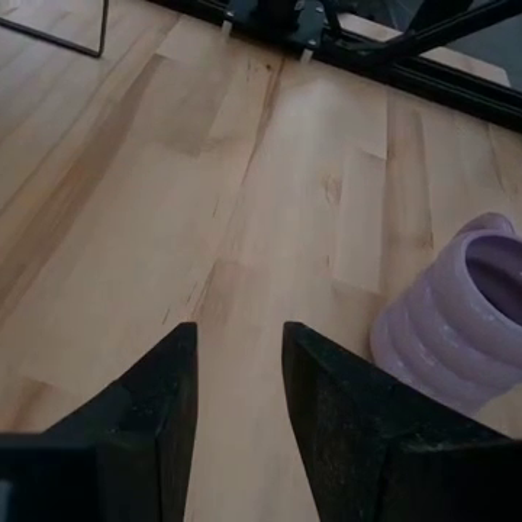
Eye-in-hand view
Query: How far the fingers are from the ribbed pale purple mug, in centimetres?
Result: 19.5
